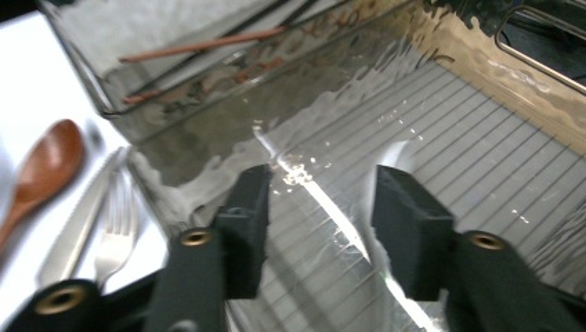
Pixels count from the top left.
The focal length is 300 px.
Q: Measure how far pixel 195,118 and pixel 296,223 are from each other. In metres, please. Digits only.
A: 0.089
Q: Depth reading at pixel 517,101, in metres? Digits only.
A: 0.225
Q: please estimate depth for pixel 281,154
In metres, please. Digits only.
A: 0.220
Q: Pixel 76,154 and pixel 195,118: which is further from the camera?
A: pixel 76,154
Q: What's the range from the camera to pixel 535,216, in metres? Digits only.
A: 0.183
